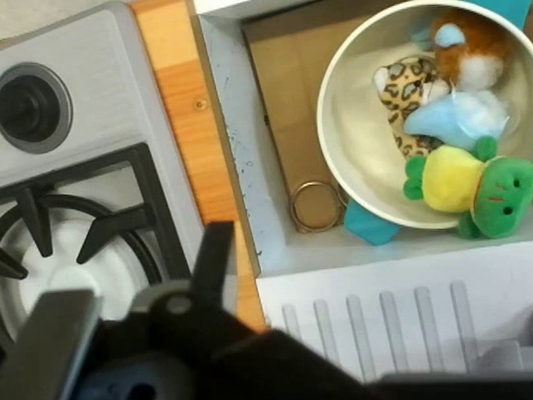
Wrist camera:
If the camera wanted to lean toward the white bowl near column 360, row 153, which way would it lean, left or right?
right
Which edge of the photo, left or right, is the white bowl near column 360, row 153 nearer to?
right
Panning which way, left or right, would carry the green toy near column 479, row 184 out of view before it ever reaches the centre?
left
